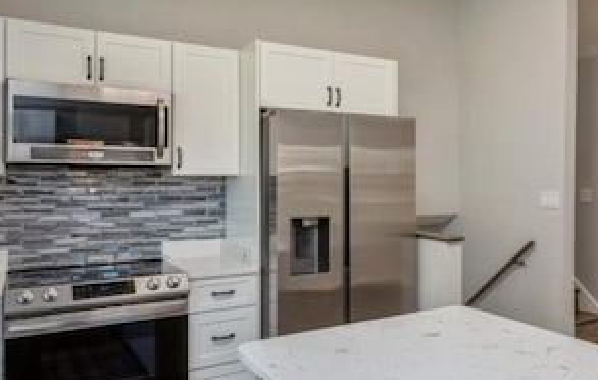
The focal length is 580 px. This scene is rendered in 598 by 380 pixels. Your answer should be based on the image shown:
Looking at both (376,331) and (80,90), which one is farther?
(80,90)

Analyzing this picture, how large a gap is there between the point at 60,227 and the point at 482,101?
288 centimetres

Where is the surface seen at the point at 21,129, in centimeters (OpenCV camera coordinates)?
(-127, -29, 299)

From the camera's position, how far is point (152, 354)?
3.02 m

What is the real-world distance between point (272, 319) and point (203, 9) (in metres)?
1.97

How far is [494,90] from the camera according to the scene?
13.3ft

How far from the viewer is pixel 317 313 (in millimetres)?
3292

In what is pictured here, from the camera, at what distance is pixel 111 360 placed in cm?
295

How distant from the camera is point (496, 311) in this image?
4028 millimetres

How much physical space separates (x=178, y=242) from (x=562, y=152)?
2.46m

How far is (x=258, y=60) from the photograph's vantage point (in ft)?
11.1

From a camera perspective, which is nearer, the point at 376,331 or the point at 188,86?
the point at 376,331

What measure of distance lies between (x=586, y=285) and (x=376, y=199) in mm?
2527

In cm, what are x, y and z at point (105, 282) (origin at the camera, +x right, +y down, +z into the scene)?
(-86, 43, 291)

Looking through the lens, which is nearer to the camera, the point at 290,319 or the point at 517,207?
the point at 290,319

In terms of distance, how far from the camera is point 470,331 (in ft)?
5.82

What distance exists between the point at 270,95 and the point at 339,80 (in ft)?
1.64

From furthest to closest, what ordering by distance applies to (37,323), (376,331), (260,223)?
(260,223) > (37,323) > (376,331)

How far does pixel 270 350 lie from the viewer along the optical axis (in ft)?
5.47

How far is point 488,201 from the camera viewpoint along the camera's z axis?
13.5 ft

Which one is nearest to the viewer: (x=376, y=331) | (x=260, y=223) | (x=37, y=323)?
(x=376, y=331)

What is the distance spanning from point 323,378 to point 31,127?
219cm

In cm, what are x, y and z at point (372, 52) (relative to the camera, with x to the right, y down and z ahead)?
(57, -102, 420)
